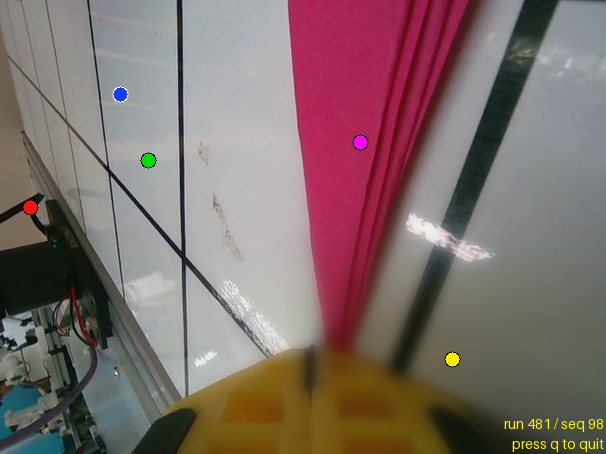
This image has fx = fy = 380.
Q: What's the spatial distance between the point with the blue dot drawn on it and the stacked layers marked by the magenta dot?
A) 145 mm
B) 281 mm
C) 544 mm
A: A
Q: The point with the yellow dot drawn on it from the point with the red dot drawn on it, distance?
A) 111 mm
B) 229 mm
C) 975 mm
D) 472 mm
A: D
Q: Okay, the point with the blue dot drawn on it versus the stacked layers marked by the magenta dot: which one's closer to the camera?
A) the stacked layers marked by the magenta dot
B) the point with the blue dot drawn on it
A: A
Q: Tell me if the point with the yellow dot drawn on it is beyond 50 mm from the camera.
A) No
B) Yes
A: B
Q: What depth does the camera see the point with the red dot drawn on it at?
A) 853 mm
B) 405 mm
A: B
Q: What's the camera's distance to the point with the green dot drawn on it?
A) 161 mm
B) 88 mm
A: A
